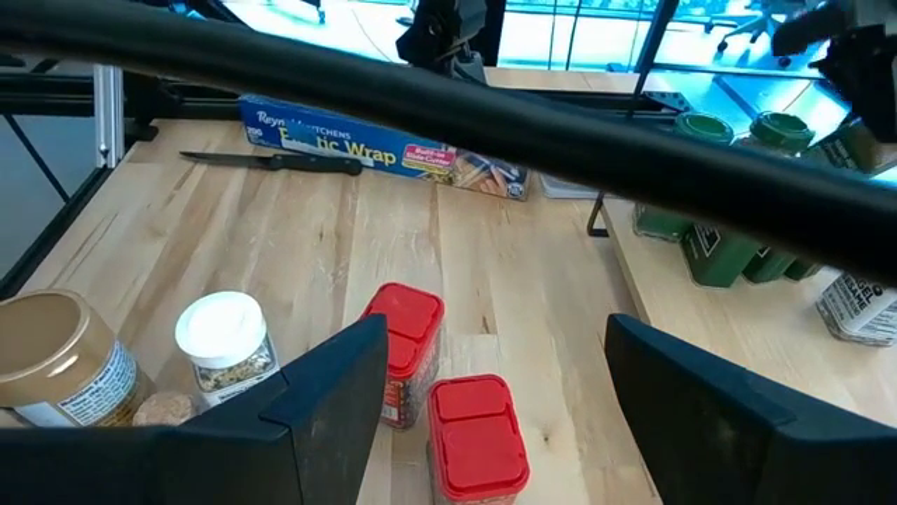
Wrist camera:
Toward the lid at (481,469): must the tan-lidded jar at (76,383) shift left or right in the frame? Right
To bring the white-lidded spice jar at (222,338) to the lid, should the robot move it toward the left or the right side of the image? Right
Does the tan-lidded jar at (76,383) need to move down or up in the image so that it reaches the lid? Down
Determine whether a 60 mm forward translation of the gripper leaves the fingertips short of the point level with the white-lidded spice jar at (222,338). Yes
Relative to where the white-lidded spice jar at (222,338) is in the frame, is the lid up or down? Down
